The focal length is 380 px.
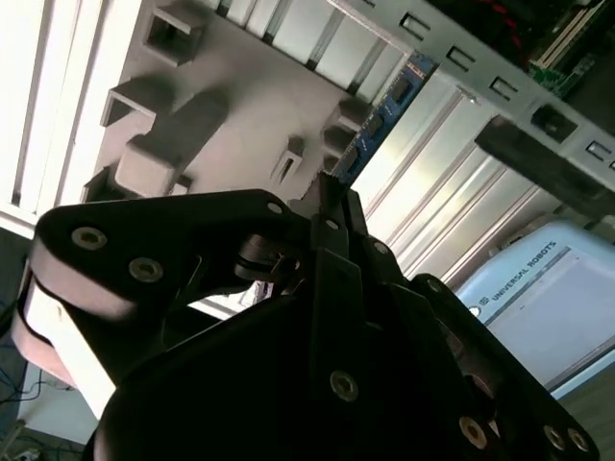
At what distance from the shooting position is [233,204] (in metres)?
0.107

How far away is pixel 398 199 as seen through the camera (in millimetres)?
370

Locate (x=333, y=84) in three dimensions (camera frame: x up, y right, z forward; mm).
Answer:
(118, 23, 315)

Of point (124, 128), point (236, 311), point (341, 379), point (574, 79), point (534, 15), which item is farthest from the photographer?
point (236, 311)

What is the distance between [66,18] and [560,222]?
0.450m

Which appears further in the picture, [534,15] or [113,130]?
[113,130]

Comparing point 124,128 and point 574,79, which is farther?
point 124,128

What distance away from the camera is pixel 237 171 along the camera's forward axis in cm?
35.5

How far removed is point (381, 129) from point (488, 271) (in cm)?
27.0

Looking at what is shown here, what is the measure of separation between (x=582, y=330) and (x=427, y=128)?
0.300 metres

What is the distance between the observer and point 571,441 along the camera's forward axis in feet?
0.275

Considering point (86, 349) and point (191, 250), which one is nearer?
point (86, 349)

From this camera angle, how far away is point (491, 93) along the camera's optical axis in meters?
0.151

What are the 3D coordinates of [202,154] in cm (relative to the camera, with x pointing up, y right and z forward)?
(6.7, -9.5, 34.7)

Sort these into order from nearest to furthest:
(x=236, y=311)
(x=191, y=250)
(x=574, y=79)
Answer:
(x=191, y=250)
(x=574, y=79)
(x=236, y=311)

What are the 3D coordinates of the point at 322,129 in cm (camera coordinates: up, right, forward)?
(8.5, 1.4, 33.0)

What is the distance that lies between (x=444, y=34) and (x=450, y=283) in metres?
0.329

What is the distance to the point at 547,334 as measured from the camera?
421 millimetres

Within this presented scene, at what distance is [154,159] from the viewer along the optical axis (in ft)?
0.665

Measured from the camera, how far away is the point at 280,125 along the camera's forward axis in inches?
13.02

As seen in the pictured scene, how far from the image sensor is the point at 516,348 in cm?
43.0

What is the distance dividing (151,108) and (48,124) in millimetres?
129

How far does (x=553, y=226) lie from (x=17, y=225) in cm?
53.9
